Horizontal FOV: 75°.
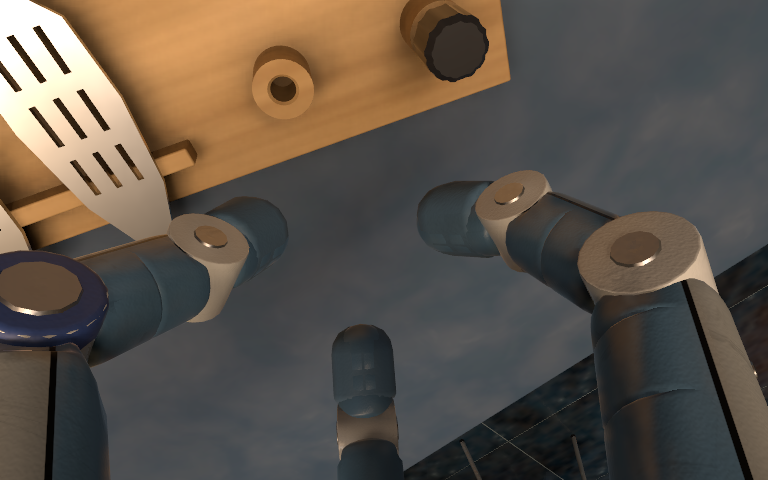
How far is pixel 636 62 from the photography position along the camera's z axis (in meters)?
0.23

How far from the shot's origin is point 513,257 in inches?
4.02

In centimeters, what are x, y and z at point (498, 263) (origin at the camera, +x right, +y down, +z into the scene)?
(6.5, 1.3, 28.7)

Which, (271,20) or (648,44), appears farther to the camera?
(648,44)

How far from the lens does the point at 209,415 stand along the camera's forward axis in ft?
1.04

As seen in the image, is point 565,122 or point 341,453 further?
point 565,122

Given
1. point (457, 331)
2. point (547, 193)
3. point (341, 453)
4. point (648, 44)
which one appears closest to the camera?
point (547, 193)

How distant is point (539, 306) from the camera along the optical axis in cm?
31.5

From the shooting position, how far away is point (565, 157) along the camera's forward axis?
25.3cm

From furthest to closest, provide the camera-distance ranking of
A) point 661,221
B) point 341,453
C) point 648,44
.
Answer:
point 648,44 → point 341,453 → point 661,221

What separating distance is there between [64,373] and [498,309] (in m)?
0.27

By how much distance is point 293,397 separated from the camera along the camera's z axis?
0.32 m

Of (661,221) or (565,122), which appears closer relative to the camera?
(661,221)

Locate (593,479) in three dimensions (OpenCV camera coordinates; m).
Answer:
(0.922, 1.054, 2.214)

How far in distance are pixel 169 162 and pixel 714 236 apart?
30.8 cm

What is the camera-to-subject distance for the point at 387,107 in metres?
0.21

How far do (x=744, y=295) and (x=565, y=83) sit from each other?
180.8cm

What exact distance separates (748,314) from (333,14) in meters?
2.00

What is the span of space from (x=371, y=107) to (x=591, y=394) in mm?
1877

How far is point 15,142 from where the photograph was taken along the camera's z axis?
192 mm

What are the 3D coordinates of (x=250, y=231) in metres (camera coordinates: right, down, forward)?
(-0.029, -0.002, 0.109)

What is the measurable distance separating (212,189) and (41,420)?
18.1 centimetres

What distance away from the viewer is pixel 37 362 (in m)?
0.06
